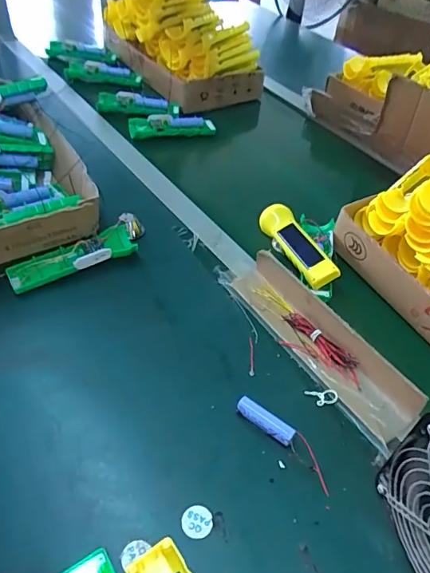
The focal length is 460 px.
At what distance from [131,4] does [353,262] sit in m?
0.805

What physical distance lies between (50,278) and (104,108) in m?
0.530

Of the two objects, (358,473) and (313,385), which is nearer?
(358,473)

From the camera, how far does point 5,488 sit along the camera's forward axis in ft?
1.433

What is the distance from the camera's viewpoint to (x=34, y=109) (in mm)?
819

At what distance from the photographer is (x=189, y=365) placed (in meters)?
0.538

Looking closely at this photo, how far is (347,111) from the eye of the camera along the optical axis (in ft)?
3.176

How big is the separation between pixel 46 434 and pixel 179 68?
0.829 meters

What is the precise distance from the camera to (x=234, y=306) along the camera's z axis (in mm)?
600

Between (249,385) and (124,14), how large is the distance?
951 millimetres

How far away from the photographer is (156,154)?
1.175 m

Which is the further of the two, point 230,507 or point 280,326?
point 280,326

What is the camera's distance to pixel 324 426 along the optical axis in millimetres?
488

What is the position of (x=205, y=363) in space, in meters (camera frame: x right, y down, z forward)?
(-0.011, 0.091, 0.541)

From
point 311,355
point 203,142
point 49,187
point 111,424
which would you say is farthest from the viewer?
point 203,142

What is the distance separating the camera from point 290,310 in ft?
1.920

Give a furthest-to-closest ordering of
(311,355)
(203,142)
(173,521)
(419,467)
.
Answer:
(203,142) > (311,355) > (173,521) > (419,467)

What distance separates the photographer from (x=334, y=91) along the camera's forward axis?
978 millimetres

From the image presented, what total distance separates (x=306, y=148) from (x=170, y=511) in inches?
35.80

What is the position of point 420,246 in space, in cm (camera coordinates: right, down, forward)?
(27.3, -5.3, 59.5)

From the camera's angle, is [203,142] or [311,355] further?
[203,142]

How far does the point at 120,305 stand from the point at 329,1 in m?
1.734

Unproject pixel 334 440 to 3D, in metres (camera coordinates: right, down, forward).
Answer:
(0.127, 0.162, 0.478)
